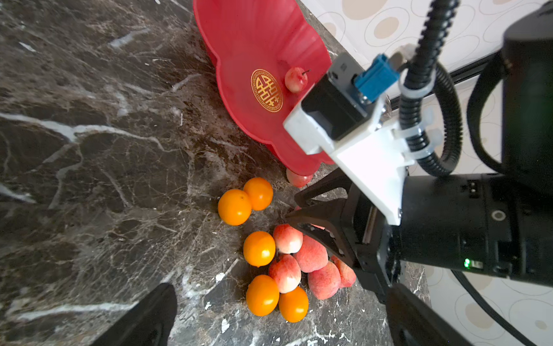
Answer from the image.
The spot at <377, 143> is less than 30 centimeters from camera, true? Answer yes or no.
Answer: yes
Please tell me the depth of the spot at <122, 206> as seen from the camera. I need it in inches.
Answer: roughly 6.5 inches
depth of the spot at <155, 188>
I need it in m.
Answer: roughly 0.184 meters
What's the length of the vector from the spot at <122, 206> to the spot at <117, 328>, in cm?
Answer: roughly 11.9 centimeters
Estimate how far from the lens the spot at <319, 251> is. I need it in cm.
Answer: roughly 25.3 centimeters
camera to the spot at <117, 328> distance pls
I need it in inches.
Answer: roughly 2.7 inches
